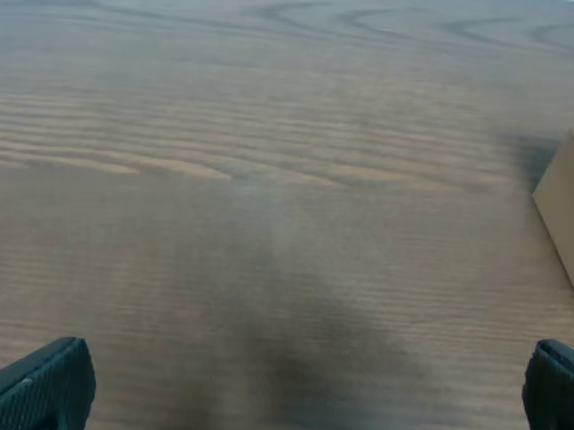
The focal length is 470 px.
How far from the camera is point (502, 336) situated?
0.820 feet

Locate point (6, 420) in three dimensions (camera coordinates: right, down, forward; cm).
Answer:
(-4.2, 3.1, 7.3)

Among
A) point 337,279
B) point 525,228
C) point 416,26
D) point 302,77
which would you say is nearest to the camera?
point 337,279

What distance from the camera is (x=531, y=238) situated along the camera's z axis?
29.6cm

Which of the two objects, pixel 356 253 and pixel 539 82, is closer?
pixel 356 253

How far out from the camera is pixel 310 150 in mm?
346

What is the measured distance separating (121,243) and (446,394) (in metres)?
0.197

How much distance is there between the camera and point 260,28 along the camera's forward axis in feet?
1.534

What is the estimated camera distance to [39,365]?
8.1 centimetres

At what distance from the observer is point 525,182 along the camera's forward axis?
332 mm

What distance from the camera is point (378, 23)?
485mm

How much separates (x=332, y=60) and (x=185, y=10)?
16.9 cm

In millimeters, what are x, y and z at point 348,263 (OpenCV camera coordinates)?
(36, 29, 279)

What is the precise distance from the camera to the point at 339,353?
241 mm

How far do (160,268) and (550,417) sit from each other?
0.222 meters

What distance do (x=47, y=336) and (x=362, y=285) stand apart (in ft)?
0.548

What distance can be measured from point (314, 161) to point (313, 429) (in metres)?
0.181

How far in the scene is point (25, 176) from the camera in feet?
1.042

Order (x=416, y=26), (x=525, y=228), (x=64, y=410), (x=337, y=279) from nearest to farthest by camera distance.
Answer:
(x=64, y=410) → (x=337, y=279) → (x=525, y=228) → (x=416, y=26)

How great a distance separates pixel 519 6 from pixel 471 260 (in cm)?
40.7

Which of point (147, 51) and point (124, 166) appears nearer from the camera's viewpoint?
point (124, 166)

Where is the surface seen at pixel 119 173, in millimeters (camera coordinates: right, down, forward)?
(-112, -28, 322)

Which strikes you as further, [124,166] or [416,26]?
[416,26]
